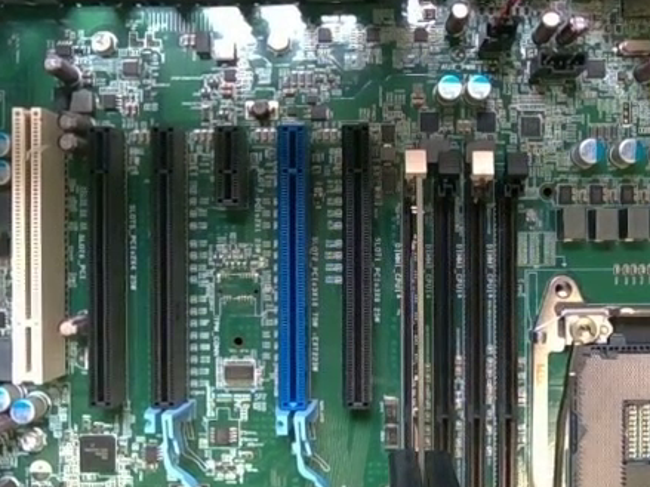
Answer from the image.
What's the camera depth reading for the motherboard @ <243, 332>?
19.6 centimeters

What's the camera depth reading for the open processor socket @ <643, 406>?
18.2 centimeters

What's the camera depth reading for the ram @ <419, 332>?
18.5 centimeters

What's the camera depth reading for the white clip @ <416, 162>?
17.3 centimeters

